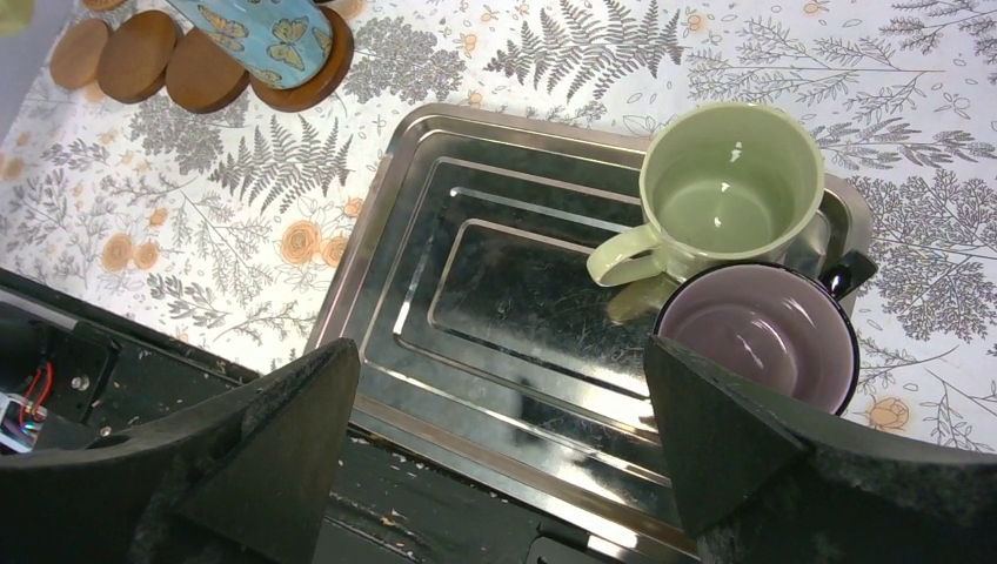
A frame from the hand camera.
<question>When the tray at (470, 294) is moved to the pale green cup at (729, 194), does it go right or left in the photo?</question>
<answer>right</answer>
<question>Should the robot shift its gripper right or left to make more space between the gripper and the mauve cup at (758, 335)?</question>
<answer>left</answer>
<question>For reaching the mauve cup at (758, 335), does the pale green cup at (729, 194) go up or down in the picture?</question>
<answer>down</answer>
